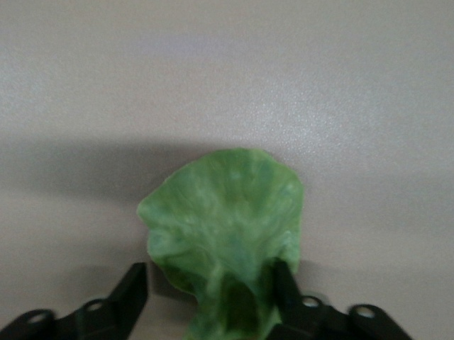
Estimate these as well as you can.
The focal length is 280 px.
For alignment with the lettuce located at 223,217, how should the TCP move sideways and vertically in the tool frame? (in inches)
0.3 in to the right, 1.6 in up.

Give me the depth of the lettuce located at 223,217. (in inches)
Roughly 5.2 in.

